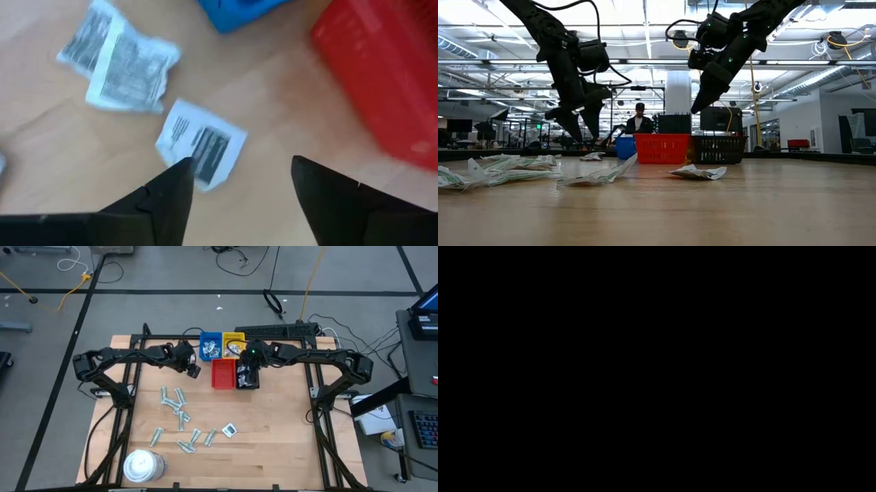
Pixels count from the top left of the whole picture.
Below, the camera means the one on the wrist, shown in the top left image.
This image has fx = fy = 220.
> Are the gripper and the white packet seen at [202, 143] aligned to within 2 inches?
Yep.
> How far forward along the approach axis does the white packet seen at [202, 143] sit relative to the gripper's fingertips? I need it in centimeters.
Roughly 4.2 centimeters.
